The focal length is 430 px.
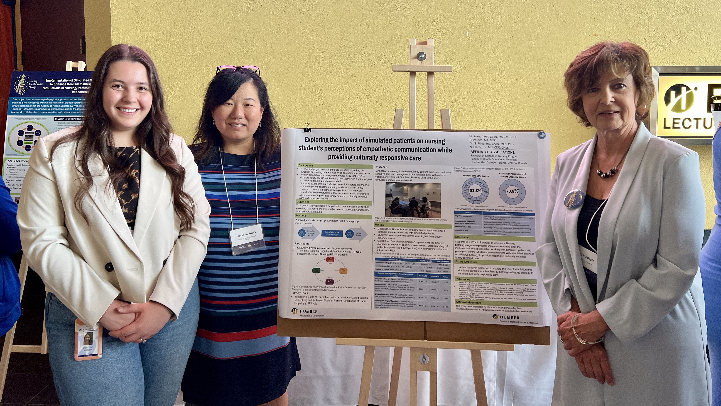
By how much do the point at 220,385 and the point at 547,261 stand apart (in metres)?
1.25

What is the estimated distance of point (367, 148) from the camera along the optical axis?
1.49 metres

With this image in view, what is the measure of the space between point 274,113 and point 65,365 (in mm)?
1177

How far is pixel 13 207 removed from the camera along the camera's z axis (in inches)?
53.5

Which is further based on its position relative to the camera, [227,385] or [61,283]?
[227,385]

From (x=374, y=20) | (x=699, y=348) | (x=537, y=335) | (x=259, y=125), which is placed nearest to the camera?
(x=699, y=348)

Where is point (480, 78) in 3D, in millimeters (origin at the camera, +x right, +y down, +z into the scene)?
(699, -726, 2521)

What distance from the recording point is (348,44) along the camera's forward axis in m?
2.53

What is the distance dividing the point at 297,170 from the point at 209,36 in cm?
150

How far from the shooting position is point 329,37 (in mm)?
2535

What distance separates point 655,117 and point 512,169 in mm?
1554

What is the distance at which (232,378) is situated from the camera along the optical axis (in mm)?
1609

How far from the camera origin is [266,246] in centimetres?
167

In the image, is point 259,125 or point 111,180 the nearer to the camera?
point 111,180

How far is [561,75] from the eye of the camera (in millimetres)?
2504

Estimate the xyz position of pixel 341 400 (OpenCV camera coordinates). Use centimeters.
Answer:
(-10, 105, 230)

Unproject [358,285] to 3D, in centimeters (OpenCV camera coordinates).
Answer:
(-1, 28, 146)

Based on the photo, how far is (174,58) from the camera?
2545mm

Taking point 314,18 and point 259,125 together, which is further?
point 314,18

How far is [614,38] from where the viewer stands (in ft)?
8.17

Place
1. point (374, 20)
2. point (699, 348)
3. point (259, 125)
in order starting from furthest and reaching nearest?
point (374, 20)
point (259, 125)
point (699, 348)

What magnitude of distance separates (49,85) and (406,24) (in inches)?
78.6

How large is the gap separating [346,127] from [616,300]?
183 cm
